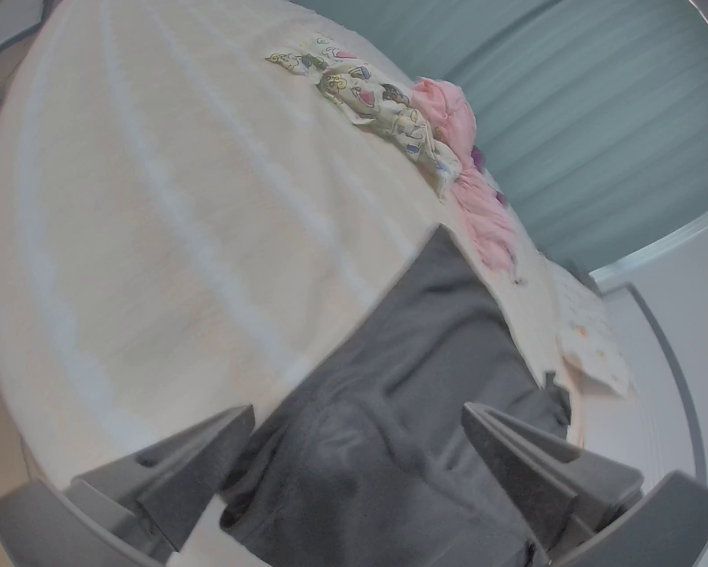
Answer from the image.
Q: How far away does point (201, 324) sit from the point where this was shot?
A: It's about 9.4cm away.
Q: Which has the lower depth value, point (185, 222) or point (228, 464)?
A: Point (228, 464), it seems.
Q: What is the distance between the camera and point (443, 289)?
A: It's roughly 21.8cm from the lens.
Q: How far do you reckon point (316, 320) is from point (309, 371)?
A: Roughly 3.0cm in a straight line.
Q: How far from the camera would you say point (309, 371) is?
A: Looks like 11.8cm.
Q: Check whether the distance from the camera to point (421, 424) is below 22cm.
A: yes
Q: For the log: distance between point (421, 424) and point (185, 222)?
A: Around 19.1cm.
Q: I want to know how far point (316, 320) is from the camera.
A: 13.4cm or so.
